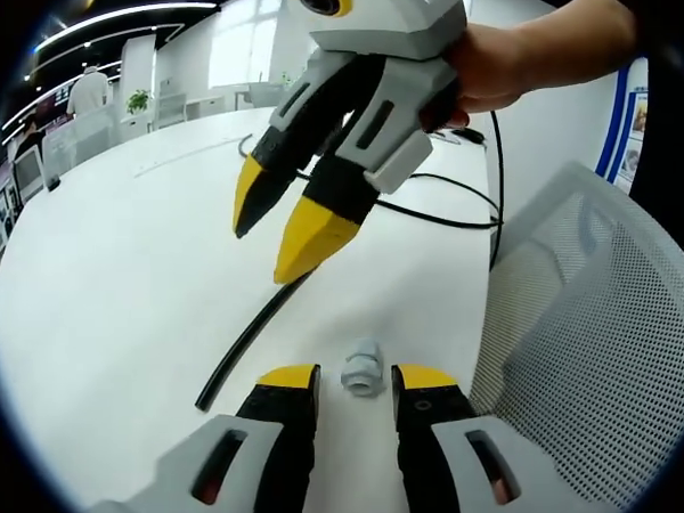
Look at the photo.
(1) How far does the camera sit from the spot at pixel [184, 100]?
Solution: 2.308 m
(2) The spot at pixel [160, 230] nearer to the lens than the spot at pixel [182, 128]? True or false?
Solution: true
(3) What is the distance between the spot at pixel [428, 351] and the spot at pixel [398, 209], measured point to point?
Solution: 0.201 m
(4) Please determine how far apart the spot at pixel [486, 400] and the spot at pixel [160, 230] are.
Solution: 0.347 m
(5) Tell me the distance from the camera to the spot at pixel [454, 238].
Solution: 0.273 m
